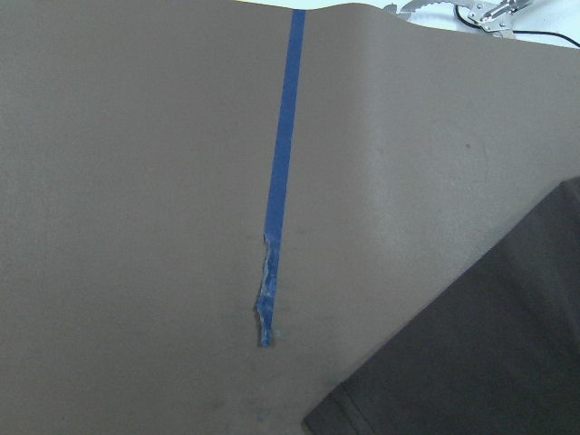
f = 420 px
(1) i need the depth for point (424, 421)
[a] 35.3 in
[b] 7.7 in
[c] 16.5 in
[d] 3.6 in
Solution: b
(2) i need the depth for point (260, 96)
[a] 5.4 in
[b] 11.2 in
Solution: b
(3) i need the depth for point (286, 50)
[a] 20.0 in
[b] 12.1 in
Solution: b
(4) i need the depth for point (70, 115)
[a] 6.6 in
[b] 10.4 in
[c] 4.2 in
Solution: b
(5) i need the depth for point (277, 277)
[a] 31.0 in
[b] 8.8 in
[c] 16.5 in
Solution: b
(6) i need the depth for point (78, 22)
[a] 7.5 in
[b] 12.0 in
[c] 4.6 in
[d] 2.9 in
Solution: b
